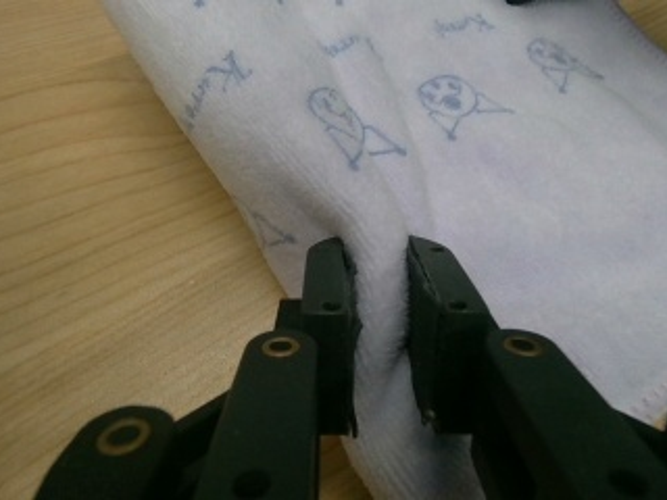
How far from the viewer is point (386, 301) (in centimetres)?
9.1

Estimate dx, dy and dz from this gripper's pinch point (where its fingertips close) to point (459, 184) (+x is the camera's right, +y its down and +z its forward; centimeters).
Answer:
(2.4, -2.5, 0.5)

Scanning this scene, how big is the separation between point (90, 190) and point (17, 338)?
45mm

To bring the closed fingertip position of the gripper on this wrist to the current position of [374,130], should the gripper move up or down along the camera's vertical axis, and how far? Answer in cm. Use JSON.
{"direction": "up", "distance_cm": 3.6}

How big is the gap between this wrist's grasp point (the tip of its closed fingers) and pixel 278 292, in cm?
2.8

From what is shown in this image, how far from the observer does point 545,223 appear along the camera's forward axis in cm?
11.8

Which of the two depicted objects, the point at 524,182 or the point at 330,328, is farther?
the point at 524,182

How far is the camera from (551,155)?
0.131m

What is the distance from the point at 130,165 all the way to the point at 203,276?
0.044 meters

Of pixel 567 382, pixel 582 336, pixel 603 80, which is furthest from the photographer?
pixel 603 80

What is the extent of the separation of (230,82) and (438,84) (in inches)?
2.72

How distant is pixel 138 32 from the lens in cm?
10.0

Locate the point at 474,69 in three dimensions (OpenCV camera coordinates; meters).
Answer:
(0.045, -0.058, 0.146)

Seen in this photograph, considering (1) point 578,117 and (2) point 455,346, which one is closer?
(2) point 455,346

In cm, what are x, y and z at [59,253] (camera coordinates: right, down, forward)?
(-7.4, 0.1, 12.1)

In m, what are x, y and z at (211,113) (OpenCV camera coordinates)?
(-0.025, -0.028, 0.093)

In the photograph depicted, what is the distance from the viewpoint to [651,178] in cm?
13.0

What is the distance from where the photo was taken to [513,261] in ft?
0.365

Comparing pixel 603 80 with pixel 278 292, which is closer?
pixel 278 292

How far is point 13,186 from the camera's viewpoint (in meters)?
0.128

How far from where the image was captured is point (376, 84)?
11.8 centimetres

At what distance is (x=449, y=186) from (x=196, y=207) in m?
0.073

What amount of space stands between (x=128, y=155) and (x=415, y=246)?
0.318 ft

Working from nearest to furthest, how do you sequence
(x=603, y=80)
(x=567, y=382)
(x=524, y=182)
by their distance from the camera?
(x=567, y=382), (x=524, y=182), (x=603, y=80)

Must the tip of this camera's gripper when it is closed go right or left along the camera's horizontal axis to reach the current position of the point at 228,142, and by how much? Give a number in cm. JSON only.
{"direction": "left", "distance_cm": 3.0}

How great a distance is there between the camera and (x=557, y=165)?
0.423ft
